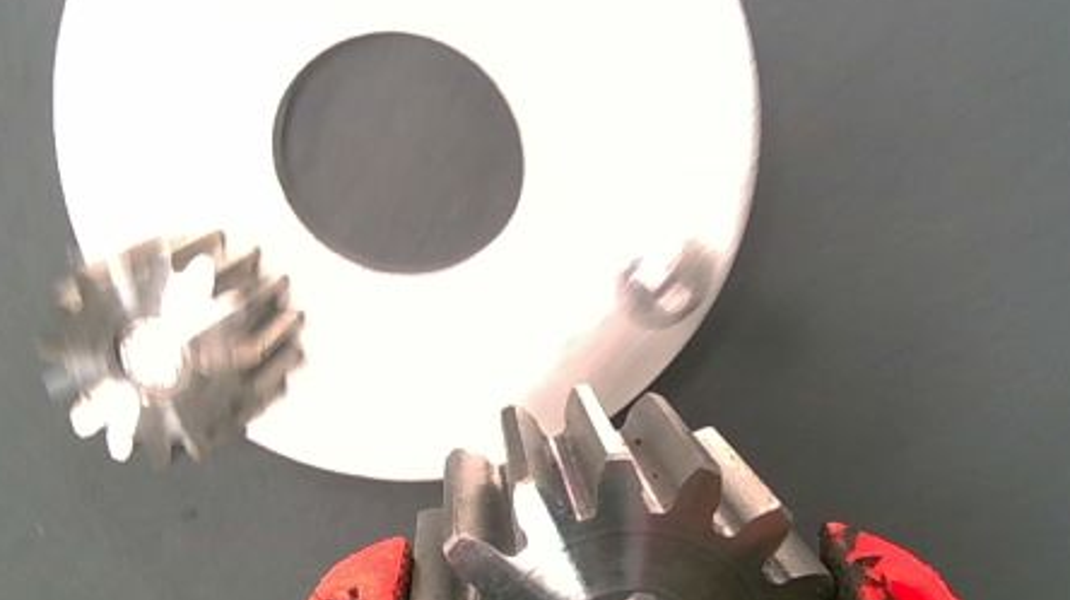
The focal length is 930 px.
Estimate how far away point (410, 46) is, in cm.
18.0
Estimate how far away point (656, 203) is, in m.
0.184
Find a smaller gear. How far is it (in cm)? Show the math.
Location: (172, 348)
Edges: (50, 396), (287, 306)
Apparent span = √((287 - 50)² + (396 - 306)²) = 254 px
Real span ≈ 4.6 cm
Distance from the camera = focal length × real span / apparent span = 930 × 4.6 / 254 = 16.8 cm
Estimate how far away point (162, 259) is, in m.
0.165
